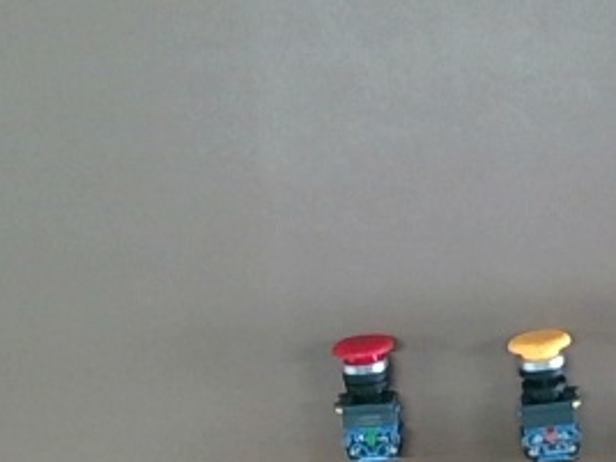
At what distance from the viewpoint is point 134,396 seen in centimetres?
60.5

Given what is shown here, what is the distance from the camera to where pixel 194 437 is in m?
0.600

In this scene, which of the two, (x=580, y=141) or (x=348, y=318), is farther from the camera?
(x=348, y=318)

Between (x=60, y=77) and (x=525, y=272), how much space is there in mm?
312

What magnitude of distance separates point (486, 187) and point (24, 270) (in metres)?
0.302

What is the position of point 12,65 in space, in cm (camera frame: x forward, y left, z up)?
(60.2, 17.8, 10.0)

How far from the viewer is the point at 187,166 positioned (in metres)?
0.585

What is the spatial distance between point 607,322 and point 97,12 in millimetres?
368

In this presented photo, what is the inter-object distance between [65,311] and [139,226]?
0.076 m

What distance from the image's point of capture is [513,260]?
1.798 feet

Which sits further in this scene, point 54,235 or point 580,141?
point 54,235

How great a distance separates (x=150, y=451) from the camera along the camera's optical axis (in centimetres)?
60.6

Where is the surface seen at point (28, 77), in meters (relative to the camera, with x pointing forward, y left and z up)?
(0.601, 0.169, 0.093)

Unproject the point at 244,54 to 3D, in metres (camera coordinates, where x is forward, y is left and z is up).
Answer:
(0.572, 0.036, 0.106)

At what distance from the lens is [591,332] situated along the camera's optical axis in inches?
21.29

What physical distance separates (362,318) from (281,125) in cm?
13.0

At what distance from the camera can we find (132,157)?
0.592m

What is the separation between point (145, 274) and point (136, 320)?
1.22 inches

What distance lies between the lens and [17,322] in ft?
2.024

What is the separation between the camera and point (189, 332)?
594 mm
